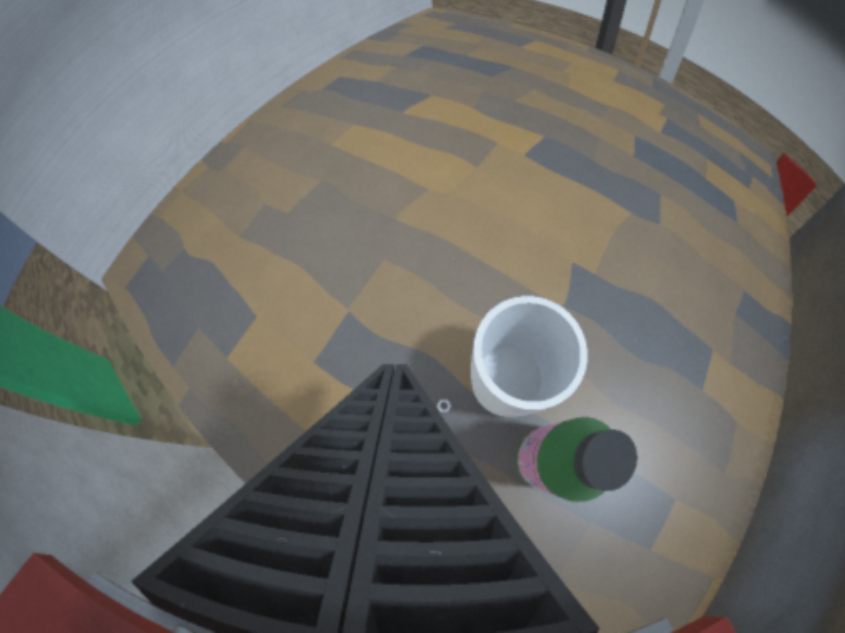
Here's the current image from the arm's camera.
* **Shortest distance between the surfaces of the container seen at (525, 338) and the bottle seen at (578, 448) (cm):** 1
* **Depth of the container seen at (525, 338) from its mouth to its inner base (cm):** 8
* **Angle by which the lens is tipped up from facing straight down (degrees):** 22
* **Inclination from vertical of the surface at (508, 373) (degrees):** 90
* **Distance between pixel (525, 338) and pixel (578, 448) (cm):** 12
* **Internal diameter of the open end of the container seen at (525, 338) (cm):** 6
